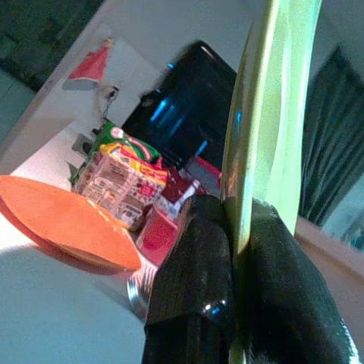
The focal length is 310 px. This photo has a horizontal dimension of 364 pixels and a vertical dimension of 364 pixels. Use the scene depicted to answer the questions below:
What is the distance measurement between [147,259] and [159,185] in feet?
0.485

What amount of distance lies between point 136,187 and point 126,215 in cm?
5.8

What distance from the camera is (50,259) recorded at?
35.4 centimetres

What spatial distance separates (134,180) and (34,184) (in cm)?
17.2

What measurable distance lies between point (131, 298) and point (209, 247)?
36.0 centimetres

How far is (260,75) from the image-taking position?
6.6cm

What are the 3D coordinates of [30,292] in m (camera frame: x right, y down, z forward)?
(-0.137, 0.100, 0.288)

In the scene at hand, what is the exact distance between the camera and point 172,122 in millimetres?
893

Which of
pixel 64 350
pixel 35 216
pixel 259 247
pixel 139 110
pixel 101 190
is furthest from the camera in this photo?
pixel 139 110

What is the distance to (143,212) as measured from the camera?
0.617m

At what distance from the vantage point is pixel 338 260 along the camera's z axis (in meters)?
0.541

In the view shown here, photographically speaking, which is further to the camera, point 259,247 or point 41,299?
point 41,299

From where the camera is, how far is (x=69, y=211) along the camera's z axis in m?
0.510

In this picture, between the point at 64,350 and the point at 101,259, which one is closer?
the point at 64,350

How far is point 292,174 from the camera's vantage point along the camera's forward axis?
0.181 meters

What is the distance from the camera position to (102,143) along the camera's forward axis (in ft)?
2.070

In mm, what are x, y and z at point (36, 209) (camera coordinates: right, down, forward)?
(-201, 38, 441)

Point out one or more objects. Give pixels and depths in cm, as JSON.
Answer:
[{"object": "orange plate", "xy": [64, 224], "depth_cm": 47.4}]
